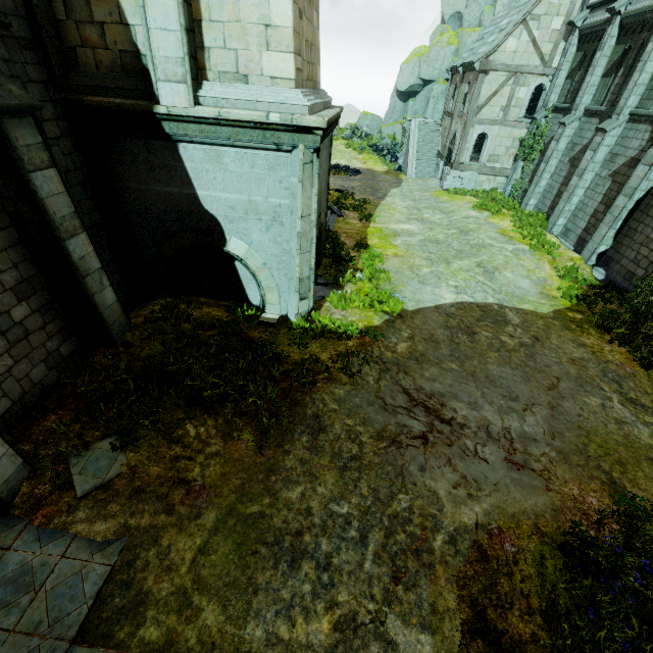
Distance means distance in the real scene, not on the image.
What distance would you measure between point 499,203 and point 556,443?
59.4 feet

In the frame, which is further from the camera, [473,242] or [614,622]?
[473,242]

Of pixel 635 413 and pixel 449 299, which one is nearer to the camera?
pixel 635 413

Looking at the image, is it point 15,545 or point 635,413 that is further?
point 635,413

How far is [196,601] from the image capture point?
4570 mm

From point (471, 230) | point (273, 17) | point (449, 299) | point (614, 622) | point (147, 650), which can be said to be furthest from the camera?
point (471, 230)

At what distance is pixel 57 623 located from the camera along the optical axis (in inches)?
165

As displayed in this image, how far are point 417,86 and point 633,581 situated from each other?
134 feet

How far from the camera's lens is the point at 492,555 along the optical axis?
5.16m

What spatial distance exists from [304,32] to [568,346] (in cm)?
1074

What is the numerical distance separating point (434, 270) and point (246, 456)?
9.54m

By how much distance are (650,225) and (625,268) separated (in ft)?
5.49

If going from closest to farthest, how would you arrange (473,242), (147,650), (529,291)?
(147,650), (529,291), (473,242)

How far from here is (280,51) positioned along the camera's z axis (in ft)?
20.0

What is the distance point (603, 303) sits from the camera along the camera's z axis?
12.1 m

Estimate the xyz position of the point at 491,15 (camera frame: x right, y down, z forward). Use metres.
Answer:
(14.91, -28.12, 29.55)

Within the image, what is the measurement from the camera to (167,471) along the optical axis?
5.68 m

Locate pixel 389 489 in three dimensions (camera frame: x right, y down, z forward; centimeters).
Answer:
(113, 294, 590)

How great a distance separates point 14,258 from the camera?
584 centimetres

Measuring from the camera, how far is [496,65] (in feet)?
65.1

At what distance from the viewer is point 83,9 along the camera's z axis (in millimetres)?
6059

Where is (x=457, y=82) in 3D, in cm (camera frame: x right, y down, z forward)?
(1006, -1876, 2506)

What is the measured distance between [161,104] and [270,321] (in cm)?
511
